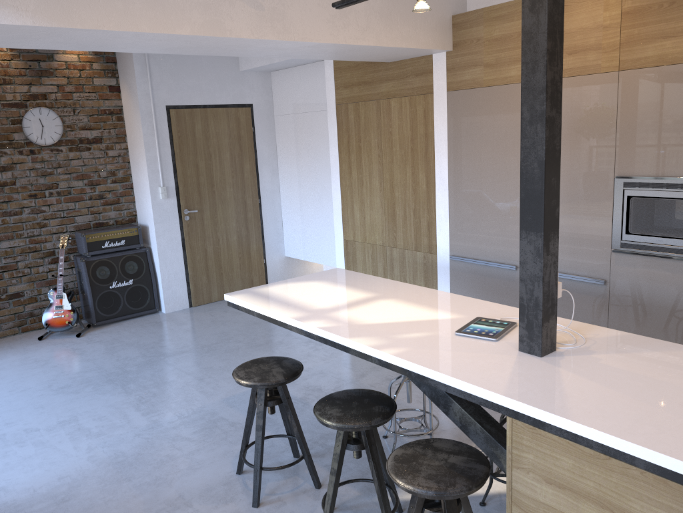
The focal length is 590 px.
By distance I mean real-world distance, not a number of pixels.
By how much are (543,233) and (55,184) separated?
17.1 feet

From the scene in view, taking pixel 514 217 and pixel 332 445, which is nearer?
pixel 332 445

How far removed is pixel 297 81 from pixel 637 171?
401 cm

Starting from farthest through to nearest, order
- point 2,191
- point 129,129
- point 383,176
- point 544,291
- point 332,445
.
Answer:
point 129,129, point 2,191, point 383,176, point 332,445, point 544,291

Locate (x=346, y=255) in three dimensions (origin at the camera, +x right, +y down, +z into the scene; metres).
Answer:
(0.04, -0.09, 5.28)

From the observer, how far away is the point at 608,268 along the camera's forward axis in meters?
3.39

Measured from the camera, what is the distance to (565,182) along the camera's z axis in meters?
3.50

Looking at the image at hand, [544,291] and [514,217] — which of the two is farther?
[514,217]

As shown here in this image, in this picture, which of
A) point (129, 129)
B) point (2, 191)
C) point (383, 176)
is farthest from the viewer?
point (129, 129)

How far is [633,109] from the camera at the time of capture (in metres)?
3.12

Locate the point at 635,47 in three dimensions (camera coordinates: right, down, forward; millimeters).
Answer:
(1520, -1126, 3061)

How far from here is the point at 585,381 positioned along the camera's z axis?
1.96 m

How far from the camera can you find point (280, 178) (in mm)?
6889

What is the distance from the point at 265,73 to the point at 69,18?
4279 millimetres

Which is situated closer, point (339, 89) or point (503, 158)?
point (503, 158)

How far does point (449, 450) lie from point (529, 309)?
1.93ft

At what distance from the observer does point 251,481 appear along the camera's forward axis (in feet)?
10.2

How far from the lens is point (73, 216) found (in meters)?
6.00

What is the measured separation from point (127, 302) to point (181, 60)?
2524 mm

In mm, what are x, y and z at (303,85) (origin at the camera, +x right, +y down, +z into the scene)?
(-404, -1892, 6234)

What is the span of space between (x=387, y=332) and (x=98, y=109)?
15.6 ft

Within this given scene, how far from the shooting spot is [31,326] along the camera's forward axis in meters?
5.89

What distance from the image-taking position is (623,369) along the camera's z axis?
2.03 m
